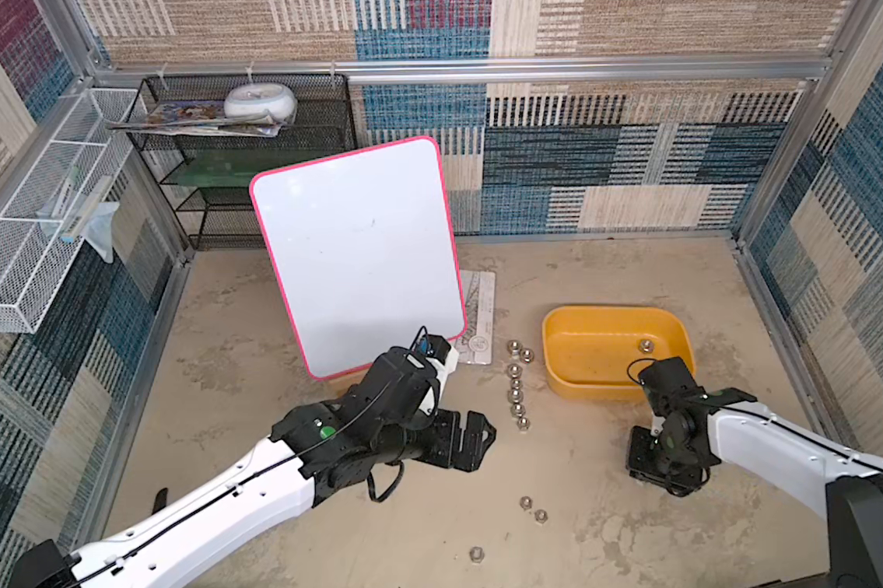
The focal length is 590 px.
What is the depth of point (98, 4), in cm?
87.5
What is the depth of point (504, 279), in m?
1.160
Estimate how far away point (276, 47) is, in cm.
93.7
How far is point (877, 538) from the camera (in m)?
0.445
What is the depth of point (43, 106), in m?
0.859
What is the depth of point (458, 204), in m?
1.205
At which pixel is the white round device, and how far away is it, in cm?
(243, 103), 90.6 cm
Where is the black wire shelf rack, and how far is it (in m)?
(206, 183), 0.939 m
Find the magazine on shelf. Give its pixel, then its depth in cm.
(191, 118), 93.2 cm
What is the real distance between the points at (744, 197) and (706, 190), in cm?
8.8
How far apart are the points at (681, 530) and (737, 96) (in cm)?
72.8
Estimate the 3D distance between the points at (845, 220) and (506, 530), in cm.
73.9
